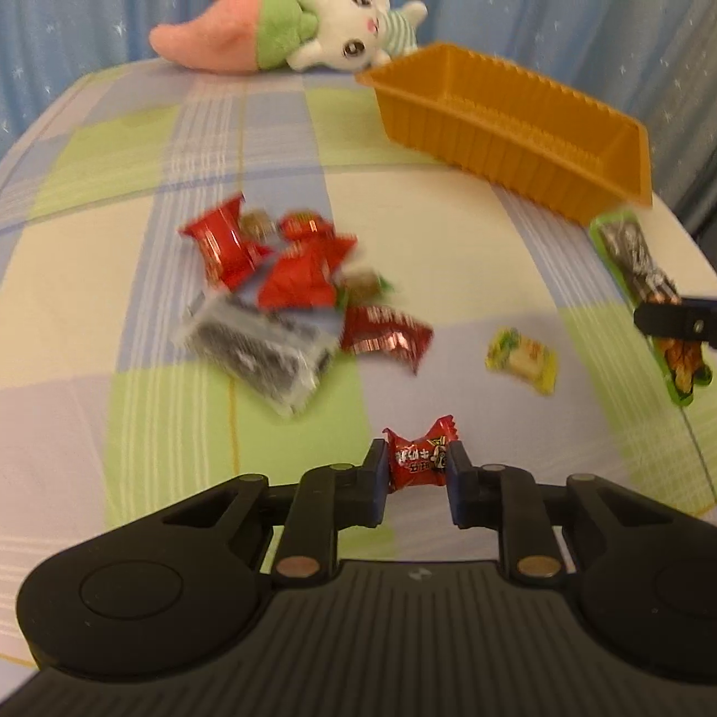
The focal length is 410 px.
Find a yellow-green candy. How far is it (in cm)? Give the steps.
Pixel: (523, 358)
Opposite edges: (489, 343), (557, 375)
Size in pixels = √((557 − 489)² + (375 − 343)²) = 75 px
Actual size ≈ 4.7 cm
Distance = focal length × actual size ÷ size in pixels = 410 × 4.7 ÷ 75 = 25.7 cm
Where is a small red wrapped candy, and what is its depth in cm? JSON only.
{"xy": [421, 461], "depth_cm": 14.9}
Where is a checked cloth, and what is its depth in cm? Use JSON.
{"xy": [126, 413], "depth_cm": 18.7}
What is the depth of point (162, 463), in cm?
17.9
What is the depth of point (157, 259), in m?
0.245
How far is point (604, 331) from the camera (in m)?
0.283
